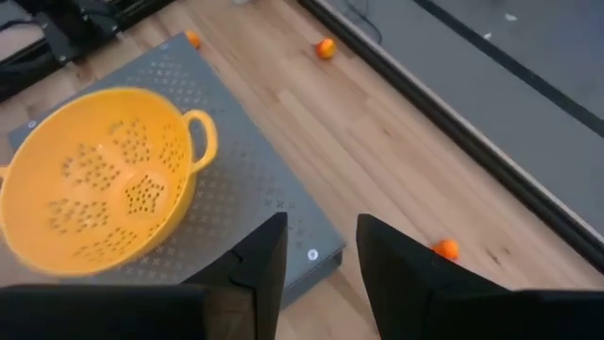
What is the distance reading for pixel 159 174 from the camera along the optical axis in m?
0.298

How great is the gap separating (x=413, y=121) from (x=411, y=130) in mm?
17

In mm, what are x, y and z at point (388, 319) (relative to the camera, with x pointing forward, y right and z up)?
(79, 23, -38)

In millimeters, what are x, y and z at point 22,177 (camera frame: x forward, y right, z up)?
(247, -226, -4)

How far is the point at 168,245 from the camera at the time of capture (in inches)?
11.16

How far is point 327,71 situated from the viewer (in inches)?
20.60

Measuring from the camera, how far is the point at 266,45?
0.558 m

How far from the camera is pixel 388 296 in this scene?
3.12 inches

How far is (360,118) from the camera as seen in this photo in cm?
48.4

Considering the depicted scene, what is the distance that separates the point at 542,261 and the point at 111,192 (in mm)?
503

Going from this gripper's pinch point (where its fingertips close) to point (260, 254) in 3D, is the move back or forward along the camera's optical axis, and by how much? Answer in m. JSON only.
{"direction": "back", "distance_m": 0.037}

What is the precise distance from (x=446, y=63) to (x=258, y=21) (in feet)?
4.127

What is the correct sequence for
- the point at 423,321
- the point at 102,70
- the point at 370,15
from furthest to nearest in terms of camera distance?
the point at 370,15 → the point at 102,70 → the point at 423,321

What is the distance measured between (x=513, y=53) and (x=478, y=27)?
0.721 feet

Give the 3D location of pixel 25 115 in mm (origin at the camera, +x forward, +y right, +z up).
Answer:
(552, -497, 103)

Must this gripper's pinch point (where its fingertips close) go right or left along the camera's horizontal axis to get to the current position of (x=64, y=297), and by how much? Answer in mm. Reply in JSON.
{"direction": "left", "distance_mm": 37}

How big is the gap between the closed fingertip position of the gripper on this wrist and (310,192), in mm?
337

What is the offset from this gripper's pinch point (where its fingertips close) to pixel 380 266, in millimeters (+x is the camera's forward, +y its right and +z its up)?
(-25, 12, -7)

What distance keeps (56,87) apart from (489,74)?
1.667 metres

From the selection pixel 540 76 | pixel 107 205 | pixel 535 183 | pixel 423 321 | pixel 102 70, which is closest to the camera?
pixel 423 321

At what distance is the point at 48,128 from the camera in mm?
258

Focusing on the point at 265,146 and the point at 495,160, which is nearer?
the point at 265,146

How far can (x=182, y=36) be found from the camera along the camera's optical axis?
1.229ft

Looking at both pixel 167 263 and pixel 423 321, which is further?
pixel 167 263

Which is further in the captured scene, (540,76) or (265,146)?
(540,76)

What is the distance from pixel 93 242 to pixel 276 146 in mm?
278

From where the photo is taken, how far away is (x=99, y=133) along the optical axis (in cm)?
28.3
